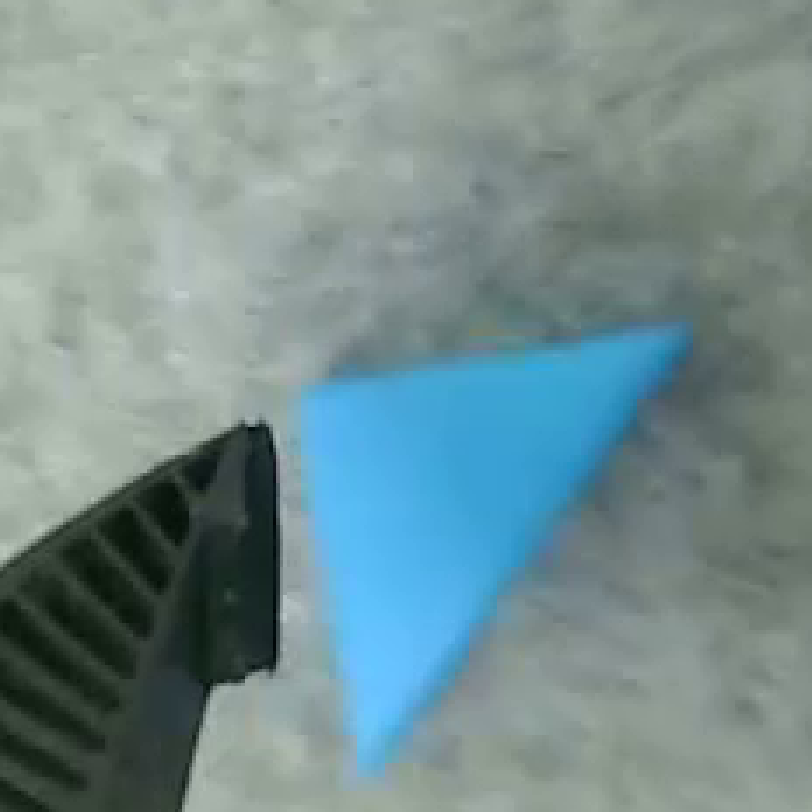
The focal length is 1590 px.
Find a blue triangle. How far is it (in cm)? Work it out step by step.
Position in the image: (456, 477)
Edge pixels: (305, 395), (530, 556)
Span in pixels = sqrt((530 - 305)^2 + (556 - 395)^2) = 277 px
Actual span ≈ 2.3 cm
Depth = focal length * actual span / span in pixels = 1590 * 2.3 / 277 = 13.2 cm
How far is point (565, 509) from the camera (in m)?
0.142
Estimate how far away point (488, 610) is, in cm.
12.9
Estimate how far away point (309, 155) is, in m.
0.150
